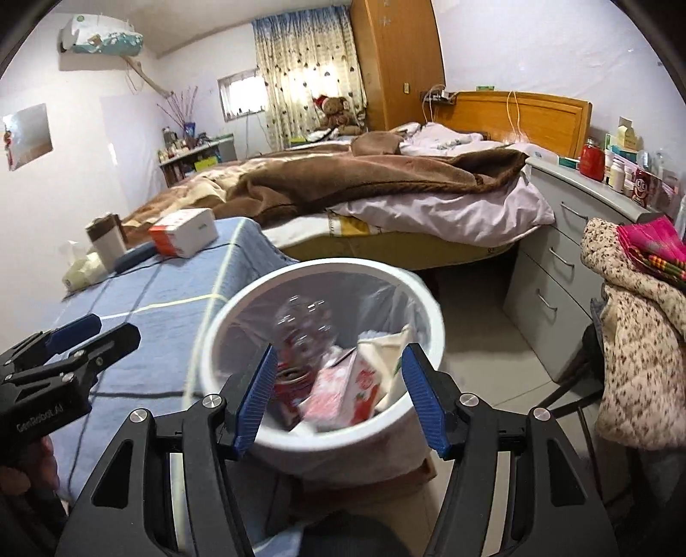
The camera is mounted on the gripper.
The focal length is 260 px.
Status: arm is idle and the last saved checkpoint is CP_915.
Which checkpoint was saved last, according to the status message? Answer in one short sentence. The last saved checkpoint is CP_915.
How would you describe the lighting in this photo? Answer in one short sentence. The room is lit fairly brightly, with daylight glowing through the curtain and window at the back.
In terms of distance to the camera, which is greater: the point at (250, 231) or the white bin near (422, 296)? the point at (250, 231)
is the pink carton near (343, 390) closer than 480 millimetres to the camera yes
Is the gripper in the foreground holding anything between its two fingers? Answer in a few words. No, nothing appears to be gripped.
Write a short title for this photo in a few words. Trash bin in a cluttered bedroom
